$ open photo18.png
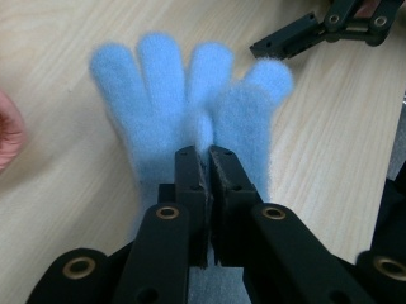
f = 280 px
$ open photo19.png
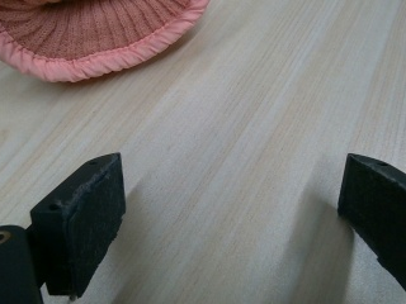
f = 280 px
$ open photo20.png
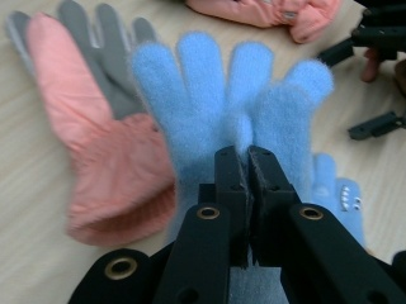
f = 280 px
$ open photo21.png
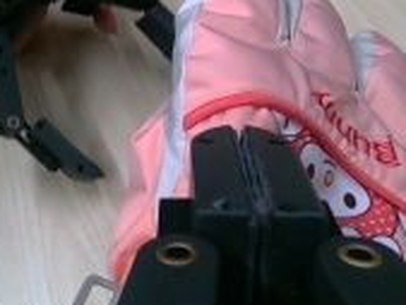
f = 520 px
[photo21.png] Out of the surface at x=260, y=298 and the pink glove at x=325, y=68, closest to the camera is the surface at x=260, y=298.
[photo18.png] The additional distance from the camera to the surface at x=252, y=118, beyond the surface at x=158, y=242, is 2.2 inches.
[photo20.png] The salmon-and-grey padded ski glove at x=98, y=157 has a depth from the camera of 6.8 inches.
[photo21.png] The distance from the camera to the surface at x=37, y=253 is 9.5 inches.
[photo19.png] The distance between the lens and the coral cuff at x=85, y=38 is 4.6 inches.
